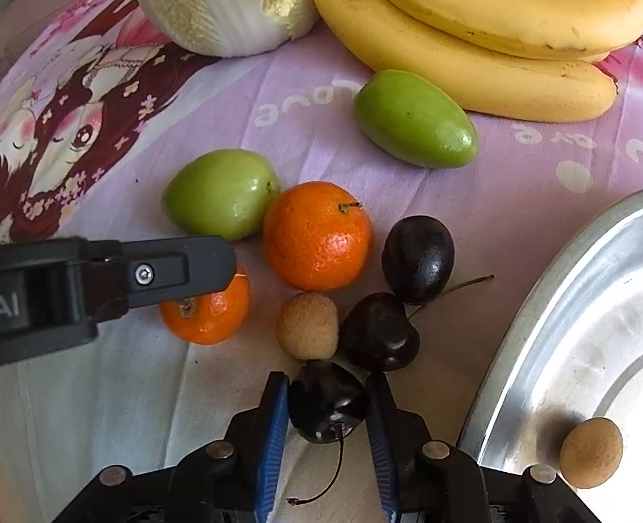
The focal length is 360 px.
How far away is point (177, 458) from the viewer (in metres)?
0.129

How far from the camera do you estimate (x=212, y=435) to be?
13.1 centimetres

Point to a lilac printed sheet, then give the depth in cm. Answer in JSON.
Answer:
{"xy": [223, 109], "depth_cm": 18.1}

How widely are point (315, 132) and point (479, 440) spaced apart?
14.5 cm

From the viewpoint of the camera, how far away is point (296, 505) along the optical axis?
115 mm

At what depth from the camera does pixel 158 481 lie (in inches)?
2.60

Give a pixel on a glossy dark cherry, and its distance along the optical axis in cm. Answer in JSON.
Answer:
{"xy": [327, 402], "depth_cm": 11.1}

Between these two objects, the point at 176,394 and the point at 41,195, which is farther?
the point at 41,195

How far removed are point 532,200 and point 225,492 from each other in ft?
0.501

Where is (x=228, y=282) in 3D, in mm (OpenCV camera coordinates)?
(-31, 7, 118)

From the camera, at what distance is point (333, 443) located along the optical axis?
0.400ft

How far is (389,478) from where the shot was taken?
0.071 m

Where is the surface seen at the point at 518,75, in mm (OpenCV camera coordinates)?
(92, -89, 133)

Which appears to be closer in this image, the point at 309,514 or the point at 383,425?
the point at 383,425

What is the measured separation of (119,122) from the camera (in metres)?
0.204

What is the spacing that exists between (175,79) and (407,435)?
0.241 m

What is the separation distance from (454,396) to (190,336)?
0.101 metres

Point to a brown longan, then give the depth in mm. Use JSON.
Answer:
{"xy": [308, 326], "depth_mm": 123}

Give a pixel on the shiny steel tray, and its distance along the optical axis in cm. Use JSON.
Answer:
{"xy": [519, 343], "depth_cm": 9.0}

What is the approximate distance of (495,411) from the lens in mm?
86

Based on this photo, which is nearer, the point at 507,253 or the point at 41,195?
the point at 507,253
